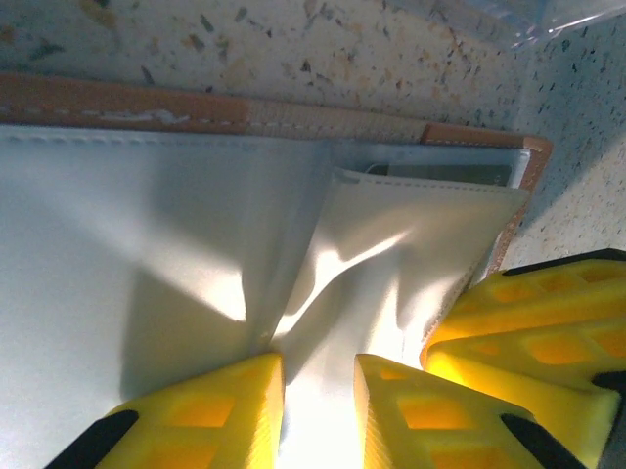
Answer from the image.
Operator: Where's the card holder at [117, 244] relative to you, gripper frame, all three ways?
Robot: 3 centimetres to the left, 4 centimetres up, 2 centimetres back.
